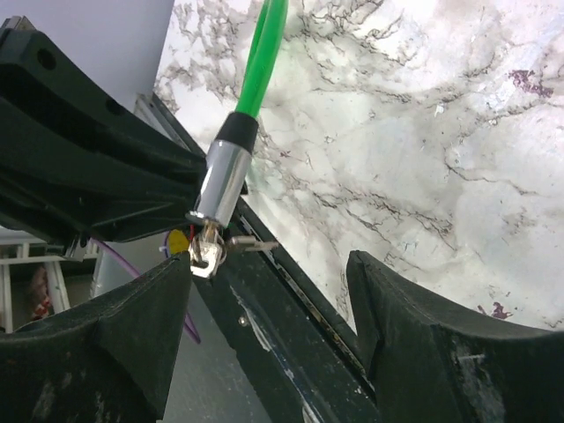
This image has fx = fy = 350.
### The silver cylinder — left of the gripper or not? Yes or no?
Yes

### Compute the distance along the gripper's forward axis from the finger tips to the silver cylinder. Tell me briefly.
Along the tool axis, the silver cylinder sits beyond the tool tip by 1.7 inches.

